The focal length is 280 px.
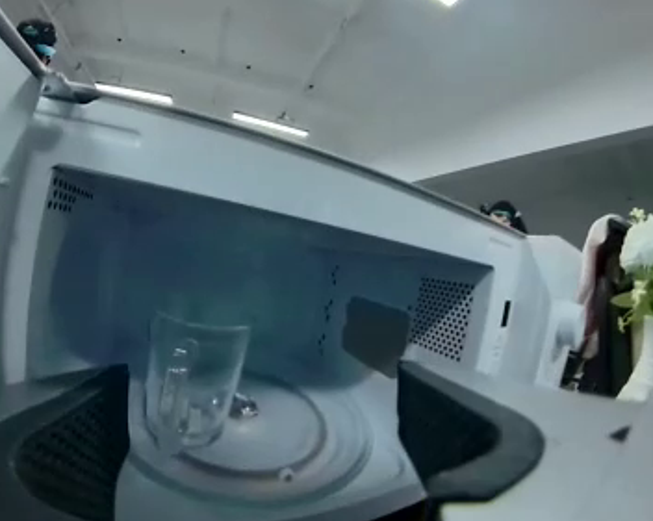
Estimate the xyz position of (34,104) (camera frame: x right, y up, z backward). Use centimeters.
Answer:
(-9.7, 5.2, -5.4)

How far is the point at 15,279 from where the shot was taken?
6.5 cm

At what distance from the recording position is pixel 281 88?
4.27 meters

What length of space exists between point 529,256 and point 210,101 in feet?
18.28

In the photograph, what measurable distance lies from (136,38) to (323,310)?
499.6cm

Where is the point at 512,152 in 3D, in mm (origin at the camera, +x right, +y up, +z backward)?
(1872, 999, -2477)

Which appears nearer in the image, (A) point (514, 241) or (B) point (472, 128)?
(A) point (514, 241)

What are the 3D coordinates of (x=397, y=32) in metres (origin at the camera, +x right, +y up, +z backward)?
(0.997, 2.745, -2.820)

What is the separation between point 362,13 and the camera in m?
2.60

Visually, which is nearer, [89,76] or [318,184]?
[318,184]

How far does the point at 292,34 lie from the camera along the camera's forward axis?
3.03m

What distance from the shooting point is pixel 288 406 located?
27.8cm

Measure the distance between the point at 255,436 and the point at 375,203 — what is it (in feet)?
0.69

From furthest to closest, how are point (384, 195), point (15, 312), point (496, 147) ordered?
point (496, 147)
point (384, 195)
point (15, 312)

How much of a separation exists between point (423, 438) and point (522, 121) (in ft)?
10.72

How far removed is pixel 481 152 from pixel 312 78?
113.29 inches

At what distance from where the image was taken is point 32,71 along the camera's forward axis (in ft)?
0.15

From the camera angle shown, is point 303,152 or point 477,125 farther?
point 477,125

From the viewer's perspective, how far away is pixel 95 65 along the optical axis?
299.9cm

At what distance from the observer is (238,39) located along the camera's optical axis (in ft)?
10.21

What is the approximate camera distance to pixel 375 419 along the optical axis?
10.75 inches

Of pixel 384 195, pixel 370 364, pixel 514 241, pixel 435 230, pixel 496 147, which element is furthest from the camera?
pixel 496 147

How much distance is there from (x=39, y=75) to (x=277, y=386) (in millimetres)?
339
